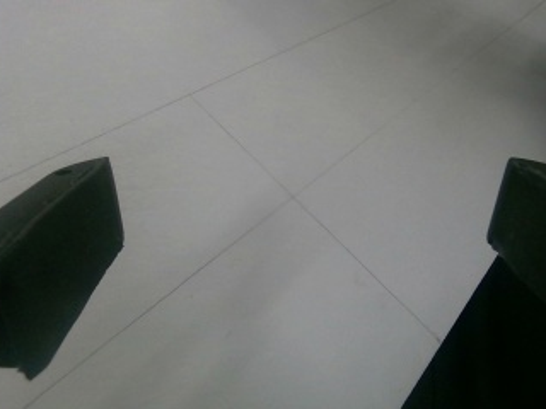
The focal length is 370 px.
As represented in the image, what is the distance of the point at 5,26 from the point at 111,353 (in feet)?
0.681

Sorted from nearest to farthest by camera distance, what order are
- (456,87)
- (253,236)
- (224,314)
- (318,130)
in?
(224,314), (253,236), (318,130), (456,87)

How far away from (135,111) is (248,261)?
111 millimetres

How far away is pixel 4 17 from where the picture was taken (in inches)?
9.02

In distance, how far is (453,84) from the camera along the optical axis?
306mm

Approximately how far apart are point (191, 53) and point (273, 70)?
2.24 inches

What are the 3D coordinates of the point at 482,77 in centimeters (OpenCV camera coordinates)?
(18.5, -11.3, 32.2)

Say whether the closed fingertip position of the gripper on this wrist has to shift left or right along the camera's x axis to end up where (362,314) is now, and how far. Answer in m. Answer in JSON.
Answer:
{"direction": "right", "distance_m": 0.038}

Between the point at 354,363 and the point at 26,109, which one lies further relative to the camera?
the point at 26,109

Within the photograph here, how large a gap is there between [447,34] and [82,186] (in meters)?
0.375

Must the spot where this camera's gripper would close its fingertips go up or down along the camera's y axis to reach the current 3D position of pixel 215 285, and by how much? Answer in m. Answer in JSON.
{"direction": "down", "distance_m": 0.043}

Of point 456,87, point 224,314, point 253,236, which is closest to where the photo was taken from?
point 224,314

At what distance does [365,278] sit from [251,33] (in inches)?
7.79

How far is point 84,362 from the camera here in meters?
0.147

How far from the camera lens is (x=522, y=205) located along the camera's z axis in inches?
2.90

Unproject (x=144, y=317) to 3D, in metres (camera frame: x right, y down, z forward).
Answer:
(-0.055, 0.049, 0.160)

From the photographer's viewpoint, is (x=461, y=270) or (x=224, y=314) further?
(x=461, y=270)

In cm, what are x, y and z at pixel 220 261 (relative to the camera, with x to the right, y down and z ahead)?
(-2.5, 2.8, 18.2)

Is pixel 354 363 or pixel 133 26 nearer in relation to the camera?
pixel 354 363

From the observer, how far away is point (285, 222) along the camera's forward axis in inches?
7.93

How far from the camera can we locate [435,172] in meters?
0.248

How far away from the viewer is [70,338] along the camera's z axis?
0.493ft

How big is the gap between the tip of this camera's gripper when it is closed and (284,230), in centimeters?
9.3

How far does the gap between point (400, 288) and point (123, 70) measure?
208mm

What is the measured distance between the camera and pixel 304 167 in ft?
0.734

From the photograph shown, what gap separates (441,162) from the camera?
0.835ft

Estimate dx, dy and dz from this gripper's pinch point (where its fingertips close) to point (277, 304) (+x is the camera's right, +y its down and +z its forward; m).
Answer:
(-0.005, 0.052, 0.069)
